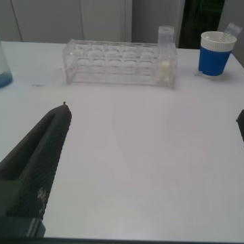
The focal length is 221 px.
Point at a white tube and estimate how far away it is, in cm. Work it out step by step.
Position in the image: (165, 57)
Edges: (163, 82), (166, 26)
Apparent size = sqrt((166 - 163)^2 + (82 - 26)^2) = 56 px
True size ≈ 11.2 cm
Depth = focal length * true size / apparent size = 221 * 11.2 / 56 = 44.2 cm
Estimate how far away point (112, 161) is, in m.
0.32
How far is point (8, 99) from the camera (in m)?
0.43
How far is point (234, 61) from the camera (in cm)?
60.5
